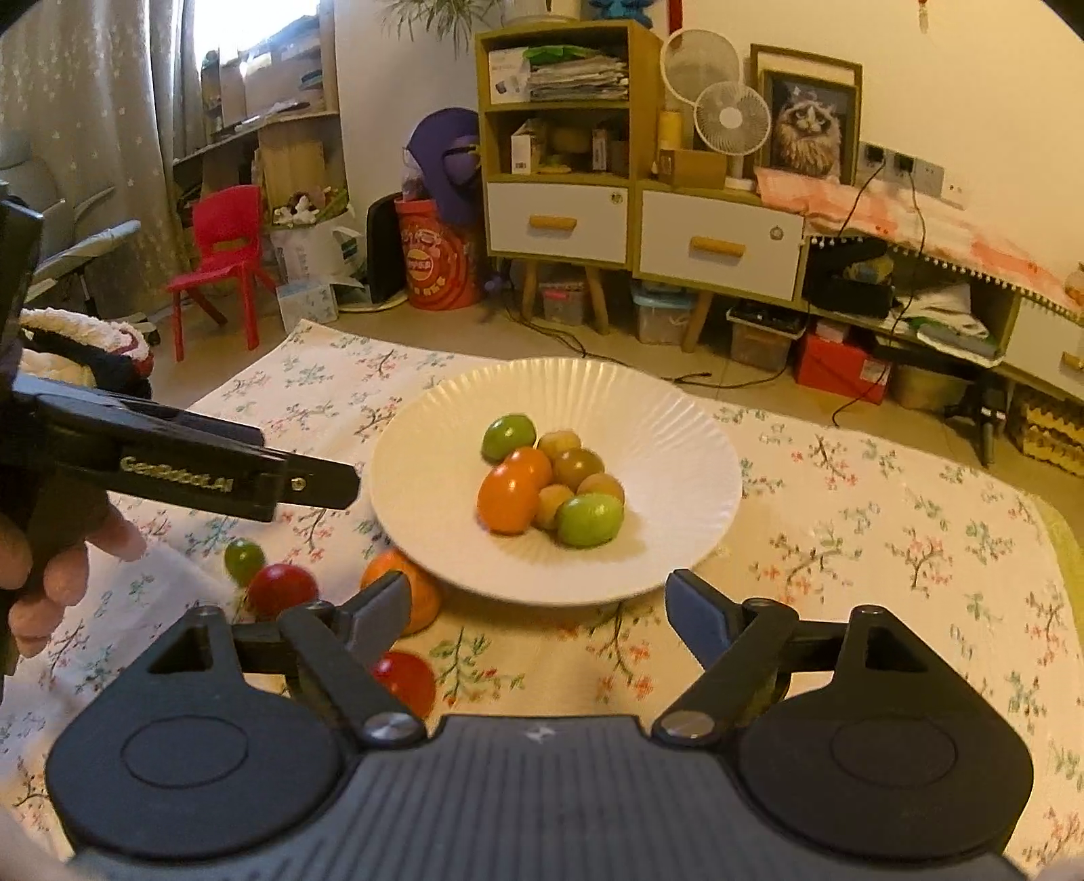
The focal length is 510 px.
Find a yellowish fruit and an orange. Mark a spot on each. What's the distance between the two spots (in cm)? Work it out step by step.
Yellowish fruit: pixel (608, 484), depth ~ 27.5 cm
Orange: pixel (506, 493), depth ~ 26.3 cm
Gap in the image plane ~ 5.5 cm
Depth gap = 27.5 - 26.3 = 1.2 cm
Straight-line distance = sqrt(gap in the image plane**2 + depth gap**2) = sqrt(5.5**2 + 1.2**2) = 5.6 cm
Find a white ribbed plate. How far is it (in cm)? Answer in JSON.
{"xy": [675, 460], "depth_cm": 30.1}
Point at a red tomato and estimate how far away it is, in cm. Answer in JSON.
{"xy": [276, 588], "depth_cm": 22.6}
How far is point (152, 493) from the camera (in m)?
0.113
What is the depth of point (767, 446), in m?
0.344
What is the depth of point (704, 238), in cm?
98.4
